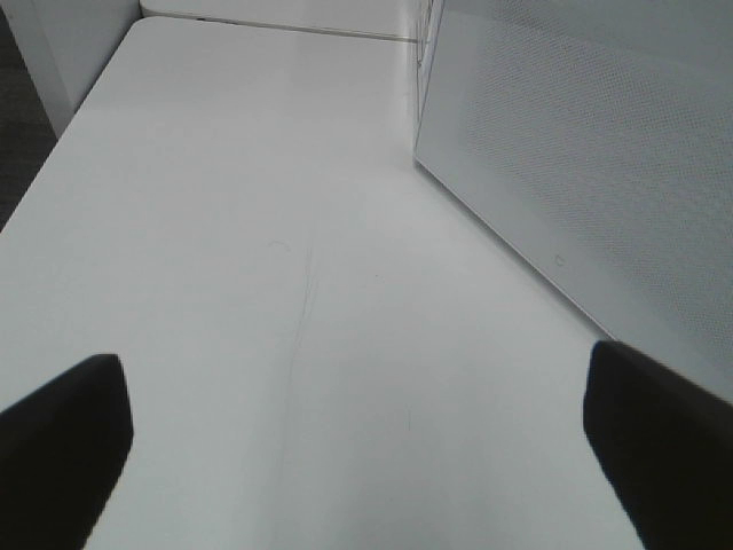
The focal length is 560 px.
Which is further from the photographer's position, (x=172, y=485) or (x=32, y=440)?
(x=172, y=485)

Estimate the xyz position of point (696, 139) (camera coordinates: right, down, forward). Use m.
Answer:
(0.179, -0.060, 0.308)

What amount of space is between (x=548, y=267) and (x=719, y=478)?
0.382 metres

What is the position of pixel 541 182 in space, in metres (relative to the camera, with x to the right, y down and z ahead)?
(0.130, -0.049, 0.418)

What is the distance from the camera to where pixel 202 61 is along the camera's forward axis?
25.43 inches

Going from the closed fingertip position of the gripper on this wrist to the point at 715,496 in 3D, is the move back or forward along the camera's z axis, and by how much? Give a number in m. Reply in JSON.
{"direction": "back", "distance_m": 0.038}

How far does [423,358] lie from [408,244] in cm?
11.0

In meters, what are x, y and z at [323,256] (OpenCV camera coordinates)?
(-0.034, 0.005, 0.467)

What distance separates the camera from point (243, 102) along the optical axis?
598 mm

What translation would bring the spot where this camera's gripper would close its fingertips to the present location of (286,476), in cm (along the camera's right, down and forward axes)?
(-4.7, 10.7, 22.7)

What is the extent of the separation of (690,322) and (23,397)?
16.81 inches

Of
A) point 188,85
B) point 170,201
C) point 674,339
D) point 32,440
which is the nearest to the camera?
point 32,440

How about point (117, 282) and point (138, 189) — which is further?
point (138, 189)

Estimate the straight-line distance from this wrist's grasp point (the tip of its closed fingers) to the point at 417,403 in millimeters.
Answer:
276

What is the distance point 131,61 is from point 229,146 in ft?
0.617

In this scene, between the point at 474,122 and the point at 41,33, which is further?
the point at 41,33

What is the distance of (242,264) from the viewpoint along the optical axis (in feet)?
1.497

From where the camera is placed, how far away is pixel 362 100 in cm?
61.4

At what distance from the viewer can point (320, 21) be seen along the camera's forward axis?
2.357 ft

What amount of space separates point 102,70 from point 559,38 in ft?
1.613

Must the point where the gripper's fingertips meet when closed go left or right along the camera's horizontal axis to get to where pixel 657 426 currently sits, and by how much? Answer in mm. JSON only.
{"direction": "right", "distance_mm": 50}

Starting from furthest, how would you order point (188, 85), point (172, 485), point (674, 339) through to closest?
point (188, 85), point (674, 339), point (172, 485)

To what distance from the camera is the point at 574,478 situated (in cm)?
36.0

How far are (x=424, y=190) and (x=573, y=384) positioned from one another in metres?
0.215

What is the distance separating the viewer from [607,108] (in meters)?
0.347

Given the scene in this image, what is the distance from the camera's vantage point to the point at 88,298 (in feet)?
1.390

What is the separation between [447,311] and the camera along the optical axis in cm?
43.7
